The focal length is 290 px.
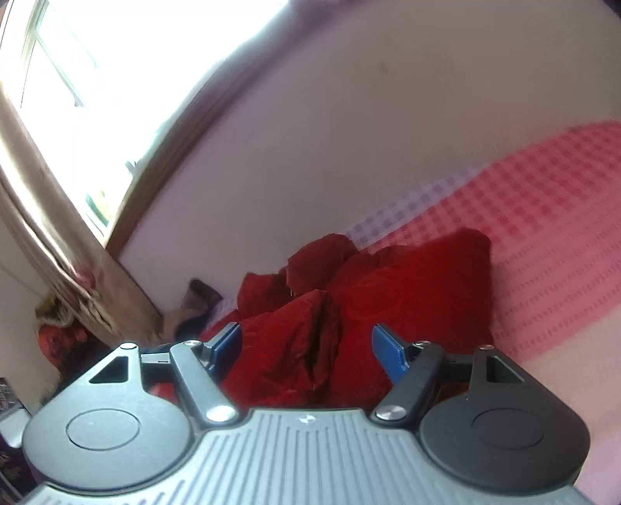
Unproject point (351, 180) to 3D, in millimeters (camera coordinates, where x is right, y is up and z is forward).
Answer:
(67, 135, 461)

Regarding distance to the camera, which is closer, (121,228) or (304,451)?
(304,451)

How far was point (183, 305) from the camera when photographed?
2.609 ft

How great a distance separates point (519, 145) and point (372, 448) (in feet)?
1.526

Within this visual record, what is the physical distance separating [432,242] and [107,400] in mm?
259

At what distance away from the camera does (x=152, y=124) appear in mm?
596

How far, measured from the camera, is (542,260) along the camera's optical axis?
20.3cm

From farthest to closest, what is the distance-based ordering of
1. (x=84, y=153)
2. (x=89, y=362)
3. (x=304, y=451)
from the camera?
(x=89, y=362)
(x=84, y=153)
(x=304, y=451)

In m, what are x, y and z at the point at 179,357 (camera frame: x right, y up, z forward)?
(-0.041, -0.029, 0.080)

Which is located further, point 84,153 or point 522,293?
point 84,153

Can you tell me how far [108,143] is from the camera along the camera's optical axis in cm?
67.2

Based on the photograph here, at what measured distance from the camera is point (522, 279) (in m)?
0.209

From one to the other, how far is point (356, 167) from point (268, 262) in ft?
0.981

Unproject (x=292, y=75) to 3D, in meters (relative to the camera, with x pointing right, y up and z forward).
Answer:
(-0.029, 0.285, 0.376)

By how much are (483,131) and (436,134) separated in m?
0.076

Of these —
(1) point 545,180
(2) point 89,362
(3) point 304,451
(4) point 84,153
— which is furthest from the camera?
(2) point 89,362

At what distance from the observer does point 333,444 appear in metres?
0.047

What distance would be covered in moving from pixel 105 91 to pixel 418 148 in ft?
2.726

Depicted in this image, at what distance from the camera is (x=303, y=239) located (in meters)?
0.568

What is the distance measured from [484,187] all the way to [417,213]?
0.114m

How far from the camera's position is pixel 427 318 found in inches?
7.56

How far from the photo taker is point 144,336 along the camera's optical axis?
89.1 cm

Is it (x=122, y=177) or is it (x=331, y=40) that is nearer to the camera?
(x=331, y=40)
